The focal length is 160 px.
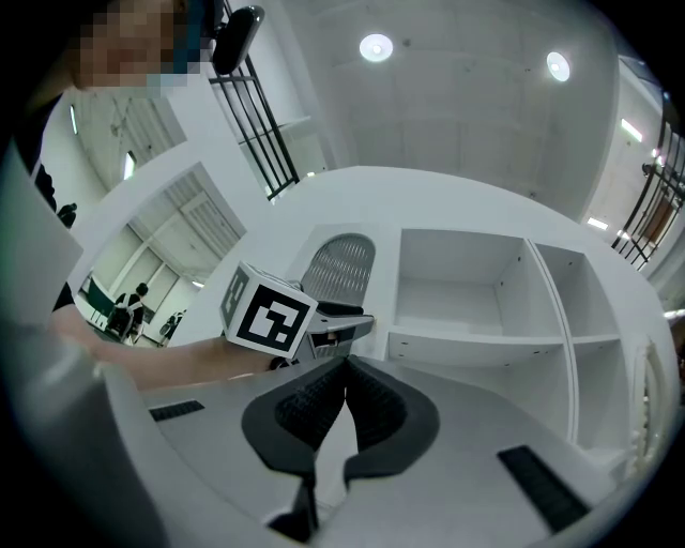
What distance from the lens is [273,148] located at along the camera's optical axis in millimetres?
1798

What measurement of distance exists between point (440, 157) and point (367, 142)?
1.814m

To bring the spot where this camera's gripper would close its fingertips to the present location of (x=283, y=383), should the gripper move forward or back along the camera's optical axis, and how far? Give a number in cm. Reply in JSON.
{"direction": "back", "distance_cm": 4.4}

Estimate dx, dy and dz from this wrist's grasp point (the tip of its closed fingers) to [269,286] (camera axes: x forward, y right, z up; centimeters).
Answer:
(2.5, -5.9, 4.2)

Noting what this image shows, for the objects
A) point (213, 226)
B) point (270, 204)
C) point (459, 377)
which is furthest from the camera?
point (213, 226)

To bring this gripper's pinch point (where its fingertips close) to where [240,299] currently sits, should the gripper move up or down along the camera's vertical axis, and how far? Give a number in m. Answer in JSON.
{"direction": "up", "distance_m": 0.030}

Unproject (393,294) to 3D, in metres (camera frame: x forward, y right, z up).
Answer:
(0.326, 0.100, -0.045)

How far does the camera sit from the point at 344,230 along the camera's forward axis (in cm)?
50.9

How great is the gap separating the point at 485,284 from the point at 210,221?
2.977 m

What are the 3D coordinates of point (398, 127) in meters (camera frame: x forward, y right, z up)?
(2.872, 1.228, 3.343)

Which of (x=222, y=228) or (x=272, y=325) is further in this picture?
(x=222, y=228)

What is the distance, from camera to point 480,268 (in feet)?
1.585

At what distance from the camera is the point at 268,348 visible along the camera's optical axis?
5.31 inches

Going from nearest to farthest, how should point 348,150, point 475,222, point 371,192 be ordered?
point 475,222
point 371,192
point 348,150

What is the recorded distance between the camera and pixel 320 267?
1.430 feet

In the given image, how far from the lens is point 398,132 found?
116.06 inches

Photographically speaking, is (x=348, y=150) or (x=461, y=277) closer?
(x=461, y=277)

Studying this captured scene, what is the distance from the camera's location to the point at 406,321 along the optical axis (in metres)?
0.537

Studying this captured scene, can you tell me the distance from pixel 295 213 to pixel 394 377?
5.014 feet

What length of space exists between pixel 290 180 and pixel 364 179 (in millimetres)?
1292

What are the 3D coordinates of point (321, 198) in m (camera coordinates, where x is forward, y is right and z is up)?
(1.482, -0.229, 0.727)

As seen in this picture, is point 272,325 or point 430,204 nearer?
point 272,325

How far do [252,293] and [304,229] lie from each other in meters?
1.107

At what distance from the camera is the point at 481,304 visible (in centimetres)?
49.3

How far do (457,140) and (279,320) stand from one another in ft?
15.526

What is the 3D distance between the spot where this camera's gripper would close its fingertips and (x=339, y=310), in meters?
0.166

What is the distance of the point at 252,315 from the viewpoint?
126mm
